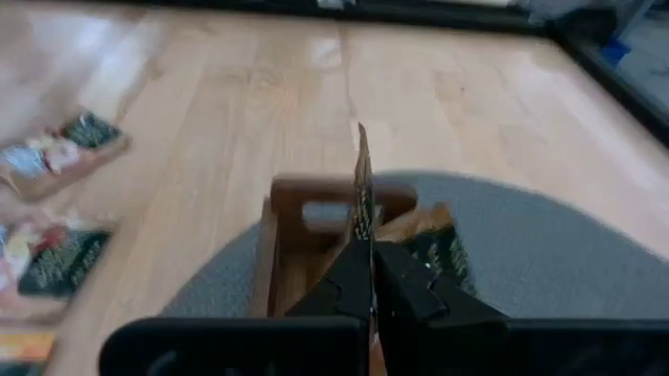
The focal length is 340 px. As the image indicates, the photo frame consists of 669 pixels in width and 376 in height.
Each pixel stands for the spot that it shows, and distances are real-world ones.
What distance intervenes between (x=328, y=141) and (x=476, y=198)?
0.403 feet

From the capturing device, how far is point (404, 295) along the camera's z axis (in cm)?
6.9

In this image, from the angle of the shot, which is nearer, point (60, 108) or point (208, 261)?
point (208, 261)

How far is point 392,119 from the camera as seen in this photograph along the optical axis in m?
0.308

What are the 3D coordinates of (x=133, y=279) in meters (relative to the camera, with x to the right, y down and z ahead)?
(-0.112, 0.050, 0.185)

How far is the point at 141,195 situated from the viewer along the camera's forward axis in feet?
0.734

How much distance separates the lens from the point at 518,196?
25.5 centimetres

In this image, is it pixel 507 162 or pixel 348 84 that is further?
pixel 348 84

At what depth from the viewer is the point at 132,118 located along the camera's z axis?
0.901 ft

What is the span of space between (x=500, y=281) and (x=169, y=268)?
0.196m

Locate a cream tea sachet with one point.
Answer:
[362,187]

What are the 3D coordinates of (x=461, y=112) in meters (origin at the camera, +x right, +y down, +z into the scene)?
(0.123, -0.075, 0.328)

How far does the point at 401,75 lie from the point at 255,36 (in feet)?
0.584

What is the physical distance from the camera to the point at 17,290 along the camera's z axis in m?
0.173

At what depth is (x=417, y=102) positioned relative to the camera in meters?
0.331

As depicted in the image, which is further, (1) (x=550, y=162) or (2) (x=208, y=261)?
(1) (x=550, y=162)

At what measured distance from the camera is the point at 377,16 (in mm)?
439

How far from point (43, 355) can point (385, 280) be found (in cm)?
17.5
